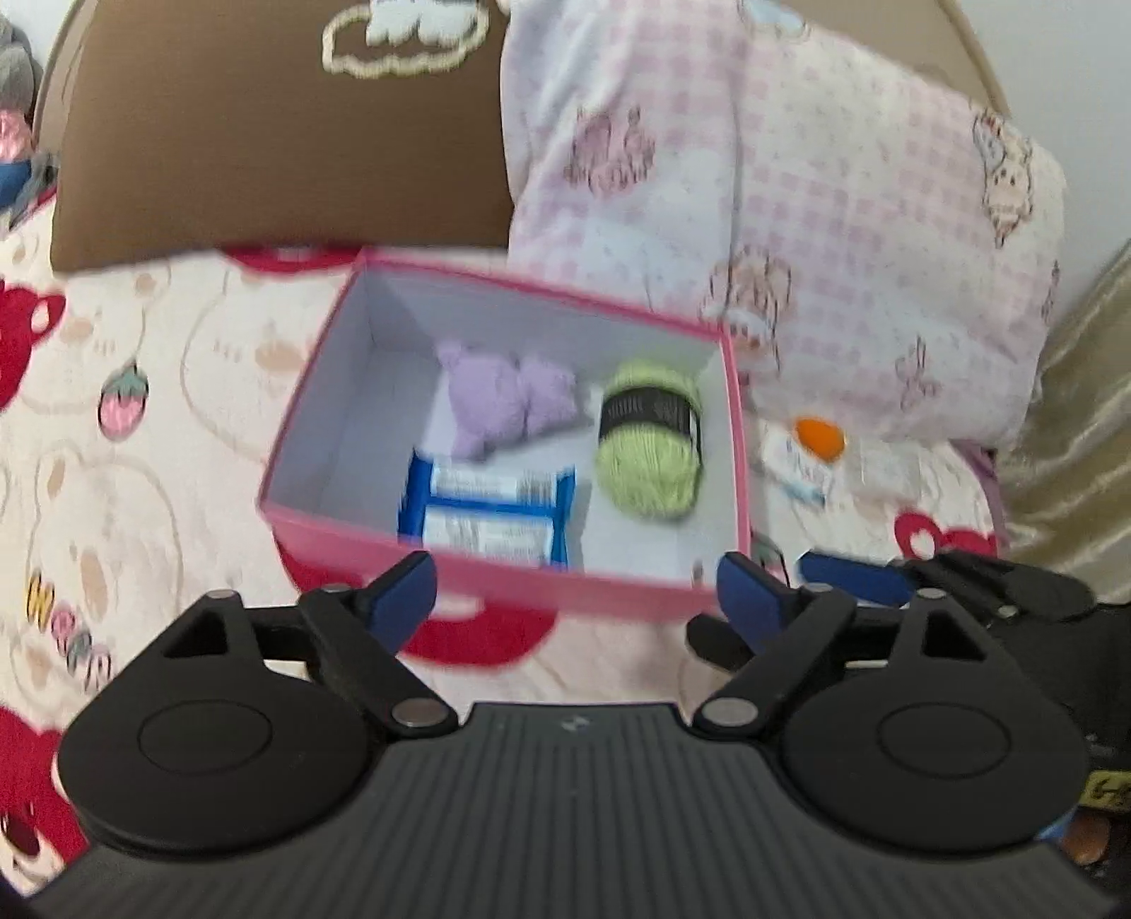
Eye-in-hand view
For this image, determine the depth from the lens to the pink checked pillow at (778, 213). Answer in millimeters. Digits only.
405

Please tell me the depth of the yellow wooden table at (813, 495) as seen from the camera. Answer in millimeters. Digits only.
yellow wooden table not found

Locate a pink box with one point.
(495, 573)

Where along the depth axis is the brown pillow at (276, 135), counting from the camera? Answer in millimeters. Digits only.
377

